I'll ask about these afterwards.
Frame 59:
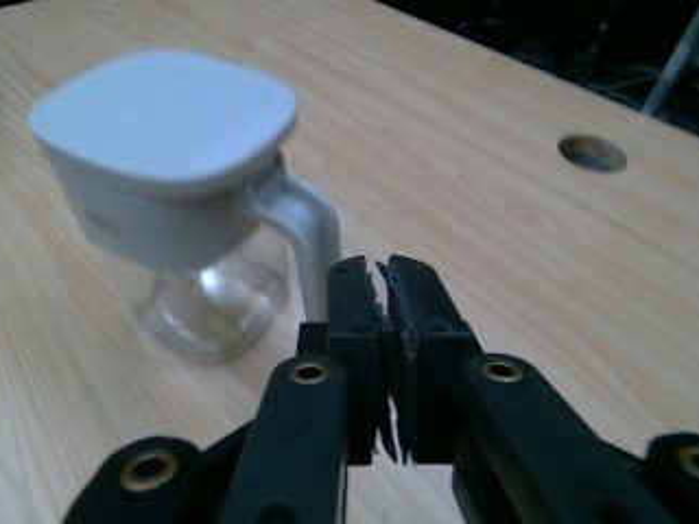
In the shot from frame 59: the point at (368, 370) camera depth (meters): 0.077
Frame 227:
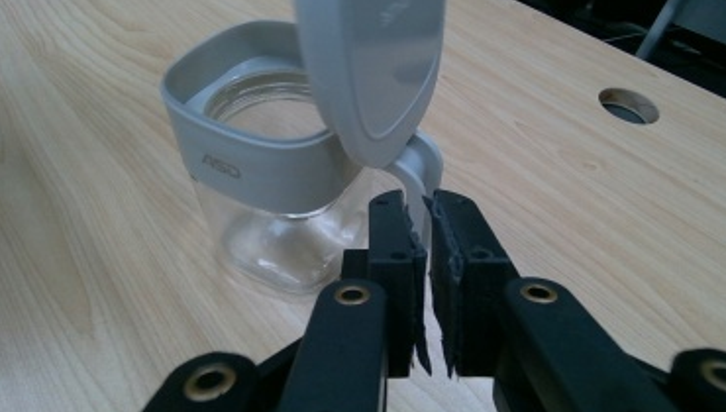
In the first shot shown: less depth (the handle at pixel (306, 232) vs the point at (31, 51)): handle at pixel (306, 232)
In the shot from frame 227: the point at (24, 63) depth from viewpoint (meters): 0.331
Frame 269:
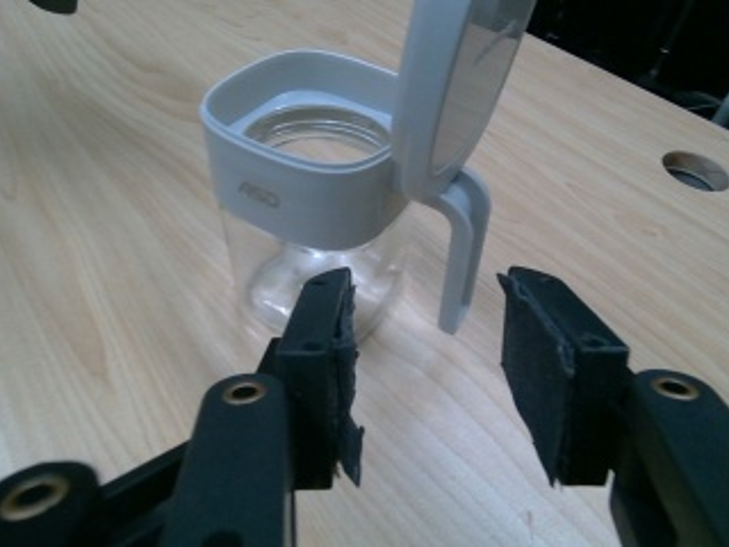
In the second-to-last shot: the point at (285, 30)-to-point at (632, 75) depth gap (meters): 0.192
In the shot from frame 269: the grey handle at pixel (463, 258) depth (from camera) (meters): 0.189
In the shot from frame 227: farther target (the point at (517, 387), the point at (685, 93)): point at (685, 93)
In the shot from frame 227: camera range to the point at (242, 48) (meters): 0.187
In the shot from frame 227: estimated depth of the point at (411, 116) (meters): 0.161
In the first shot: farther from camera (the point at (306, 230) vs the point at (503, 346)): point at (503, 346)
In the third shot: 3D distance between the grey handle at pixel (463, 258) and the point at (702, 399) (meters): 0.128
